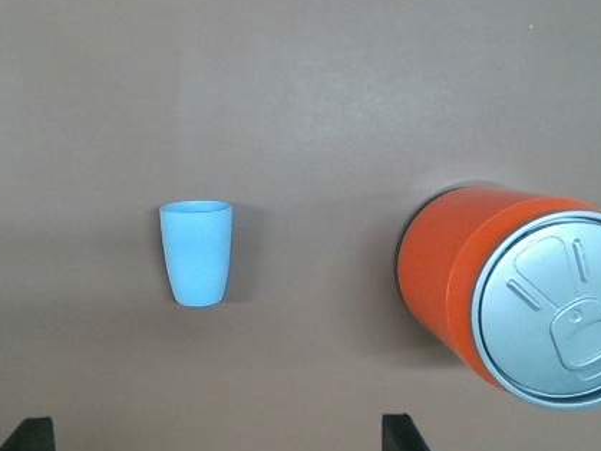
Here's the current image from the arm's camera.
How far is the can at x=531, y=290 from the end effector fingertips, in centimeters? 36.9 cm.
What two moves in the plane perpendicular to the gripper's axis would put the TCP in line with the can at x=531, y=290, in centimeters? 23.7 cm right, 2.9 cm down.
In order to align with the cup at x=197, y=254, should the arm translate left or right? Left.
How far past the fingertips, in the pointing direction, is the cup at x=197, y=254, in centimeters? 41.1 cm.
